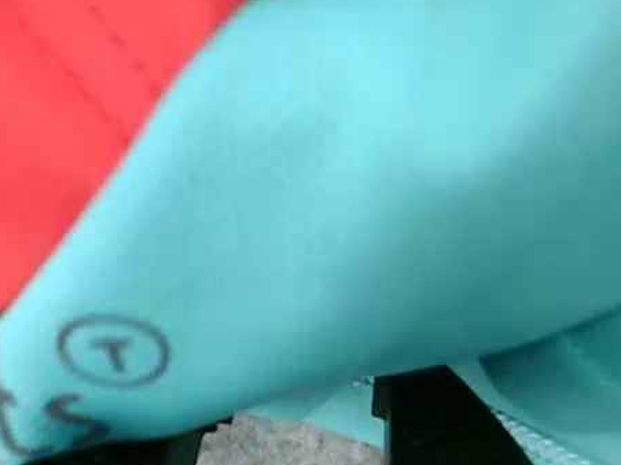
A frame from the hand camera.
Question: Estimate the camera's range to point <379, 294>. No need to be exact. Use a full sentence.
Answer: Looking through the camera, point <379, 294> is about 8 centimeters away.

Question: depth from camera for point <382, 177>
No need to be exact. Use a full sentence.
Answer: The depth of point <382, 177> is 7 centimeters.

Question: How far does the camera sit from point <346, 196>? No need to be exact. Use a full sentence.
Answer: In this image, the depth of point <346, 196> is roughly 7 centimeters.

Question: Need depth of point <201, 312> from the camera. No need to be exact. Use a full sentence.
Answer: Point <201, 312> is at a depth of 8 centimeters.

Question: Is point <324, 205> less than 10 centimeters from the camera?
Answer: yes

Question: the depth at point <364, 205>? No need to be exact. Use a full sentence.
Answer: From where the picture was taken, point <364, 205> is about 7 centimeters away.

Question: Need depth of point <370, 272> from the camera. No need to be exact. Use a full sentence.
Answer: Looking through the camera, point <370, 272> is about 8 centimeters away.

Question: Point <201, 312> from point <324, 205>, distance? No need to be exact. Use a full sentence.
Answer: The real-world distance between point <201, 312> and point <324, 205> is approximately 2 centimeters.

